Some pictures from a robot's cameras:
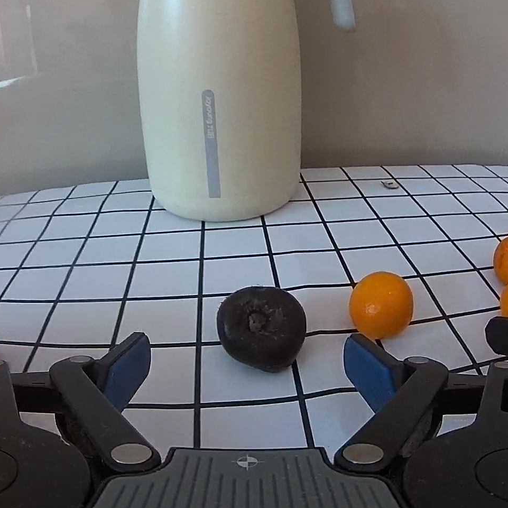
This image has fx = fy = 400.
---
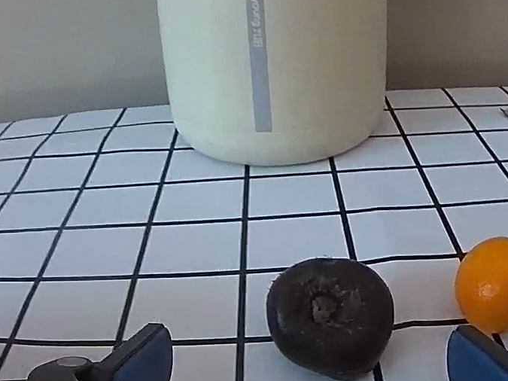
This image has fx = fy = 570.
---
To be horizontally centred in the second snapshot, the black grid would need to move right.
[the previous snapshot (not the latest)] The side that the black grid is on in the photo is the left.
